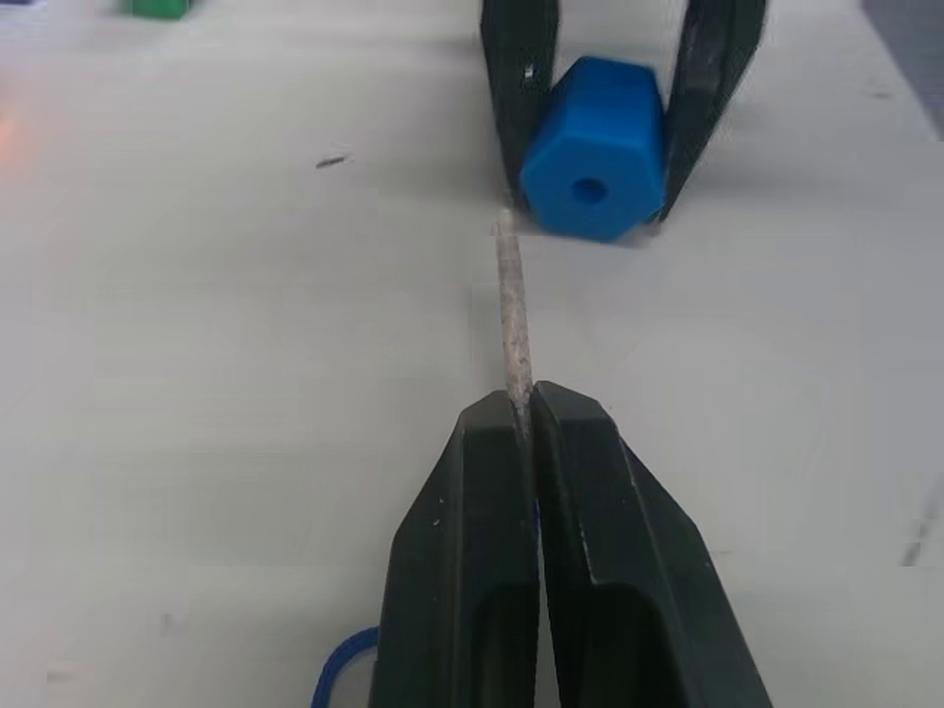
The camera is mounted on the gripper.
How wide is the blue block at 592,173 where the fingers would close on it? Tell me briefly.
The width across the blue block at 592,173 works out to 2.7 cm.
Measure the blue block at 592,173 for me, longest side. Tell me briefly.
Taking its longest dimension, the blue block at 592,173 measures about 3.9 cm.
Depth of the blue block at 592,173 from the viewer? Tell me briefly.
In camera coordinates, the blue block at 592,173 has a depth of 12.3 cm.
